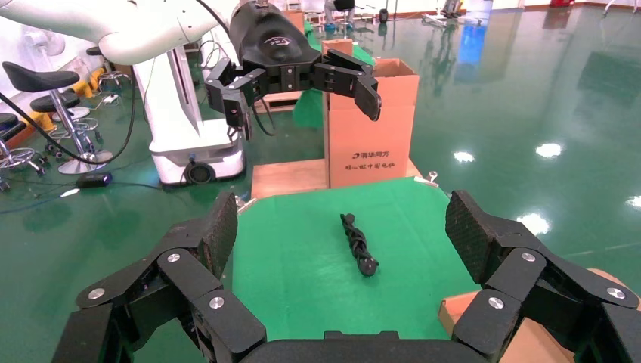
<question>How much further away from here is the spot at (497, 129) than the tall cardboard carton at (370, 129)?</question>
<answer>3.6 ft</answer>
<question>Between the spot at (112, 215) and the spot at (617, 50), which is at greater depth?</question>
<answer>the spot at (617, 50)</answer>
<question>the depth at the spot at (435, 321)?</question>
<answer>2.0 ft</answer>
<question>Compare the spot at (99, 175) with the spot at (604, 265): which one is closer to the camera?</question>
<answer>the spot at (604, 265)</answer>
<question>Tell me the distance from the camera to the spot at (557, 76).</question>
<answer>12.2 ft</answer>
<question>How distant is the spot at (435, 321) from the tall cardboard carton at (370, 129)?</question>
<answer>3.8 ft</answer>
